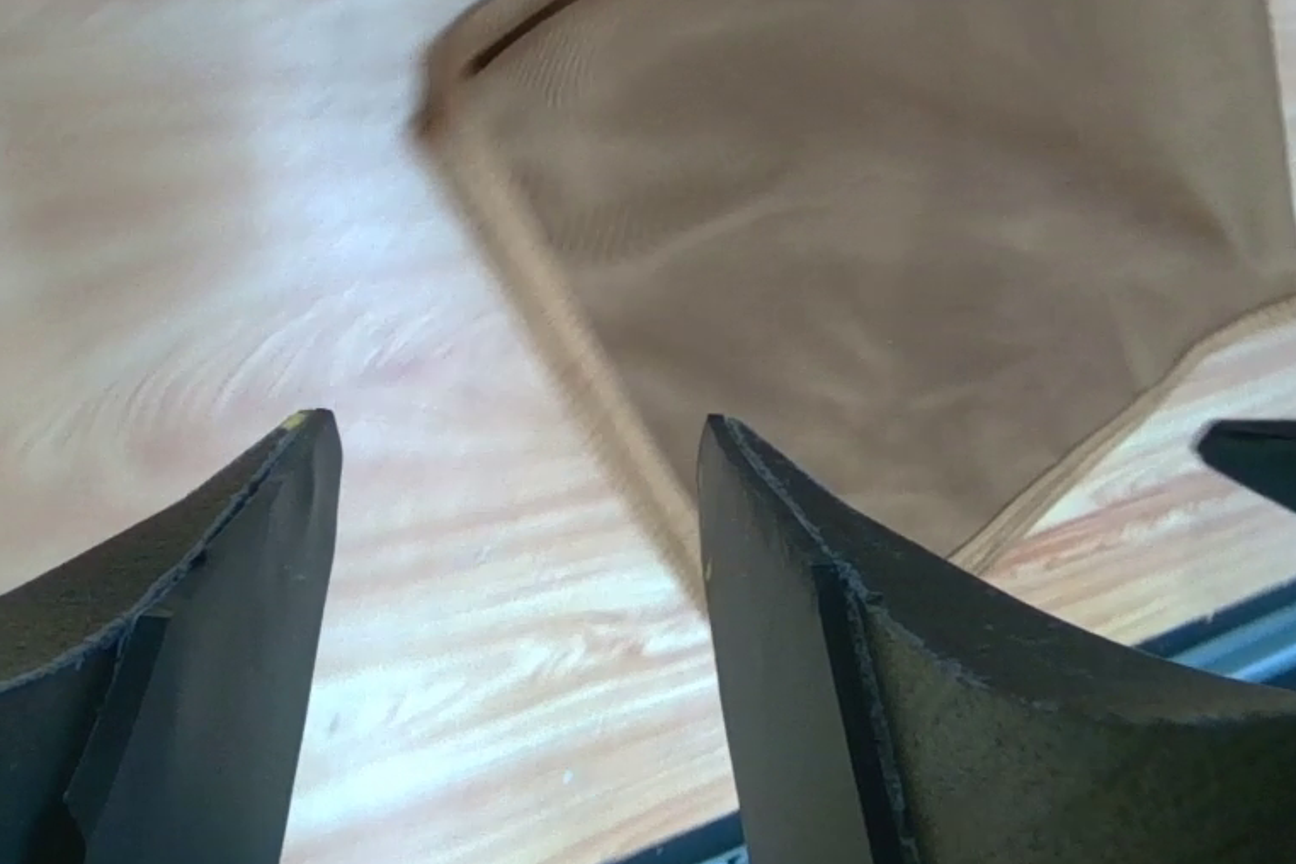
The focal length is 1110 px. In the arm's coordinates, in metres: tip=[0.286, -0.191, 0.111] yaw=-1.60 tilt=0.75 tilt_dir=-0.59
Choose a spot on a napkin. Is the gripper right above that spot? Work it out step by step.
Napkin: pixel (900, 189)
Spot straight below the gripper: (309, 275)
Gap right in the image ≈ 0.170 m
Gap up in the image ≈ 0.008 m
Image right, in the arm's axes = (cos(yaw), sin(yaw)) = (cos(-1.60), sin(-1.60)) = (-0.029, -1.000)
Image up, in the arm's axes = (-sin(yaw), cos(yaw)) = (1.000, -0.029)
Move = gap right × image right + gap up × image up = 0.170 × (-0.029, -1.000) + 0.008 × (1.000, -0.029) = (0.003, -0.170) m
Goal = tip + move = (0.286, -0.191) + (0.003, -0.170) = (0.289, -0.361) m
Distance to move = √(0.003² + (-0.170)²) = 0.170 m
Lined up (within 0.02 m)? 0.170 ≥ 0.02, so no
